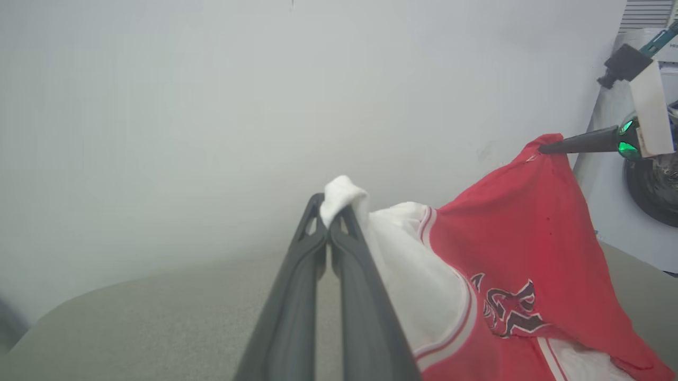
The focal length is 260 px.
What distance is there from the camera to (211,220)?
654 mm

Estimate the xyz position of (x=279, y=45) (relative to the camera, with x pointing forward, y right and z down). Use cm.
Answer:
(56.3, -12.6, -29.7)

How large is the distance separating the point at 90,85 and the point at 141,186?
22.3 centimetres

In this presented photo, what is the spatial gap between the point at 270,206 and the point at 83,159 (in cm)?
40.8

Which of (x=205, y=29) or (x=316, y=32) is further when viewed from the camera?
(x=316, y=32)

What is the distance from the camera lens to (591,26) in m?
0.756

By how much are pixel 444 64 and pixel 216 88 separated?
574 millimetres

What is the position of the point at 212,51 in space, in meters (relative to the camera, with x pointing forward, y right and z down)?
(0.530, -0.259, -0.270)

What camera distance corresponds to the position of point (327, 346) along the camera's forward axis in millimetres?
320

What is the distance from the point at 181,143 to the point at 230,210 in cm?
19.6

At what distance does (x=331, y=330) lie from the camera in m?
0.330

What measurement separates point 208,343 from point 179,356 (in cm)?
3.5

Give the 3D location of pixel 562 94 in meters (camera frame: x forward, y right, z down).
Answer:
(0.853, 0.764, -0.298)

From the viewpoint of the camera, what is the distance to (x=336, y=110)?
0.647 m

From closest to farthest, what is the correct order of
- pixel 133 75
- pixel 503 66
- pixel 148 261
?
pixel 133 75
pixel 148 261
pixel 503 66

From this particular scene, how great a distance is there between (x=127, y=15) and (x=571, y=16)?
1166mm

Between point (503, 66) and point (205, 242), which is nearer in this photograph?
point (205, 242)

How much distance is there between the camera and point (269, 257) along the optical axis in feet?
1.670

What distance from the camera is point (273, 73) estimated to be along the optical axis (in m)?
0.578

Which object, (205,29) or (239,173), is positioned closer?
(205,29)

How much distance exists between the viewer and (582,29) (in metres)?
0.777

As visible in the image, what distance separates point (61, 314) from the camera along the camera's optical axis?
1.249 feet

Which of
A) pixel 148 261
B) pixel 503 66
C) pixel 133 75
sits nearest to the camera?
pixel 133 75
